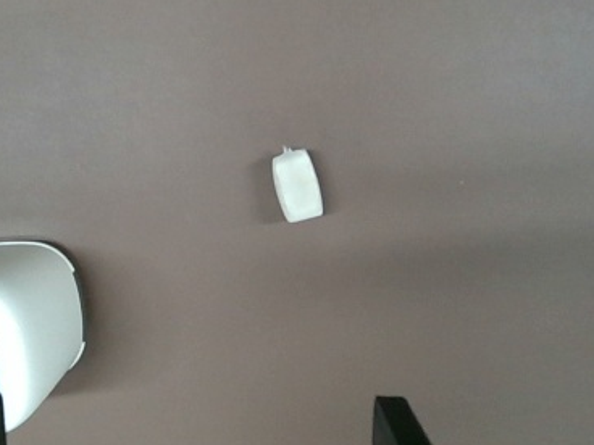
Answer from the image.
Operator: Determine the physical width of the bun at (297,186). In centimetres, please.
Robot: roughly 4.0cm
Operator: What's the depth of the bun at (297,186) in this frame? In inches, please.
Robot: 22.4in from the camera.
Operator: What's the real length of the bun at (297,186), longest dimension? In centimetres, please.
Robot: Around 6.9cm, longest side.
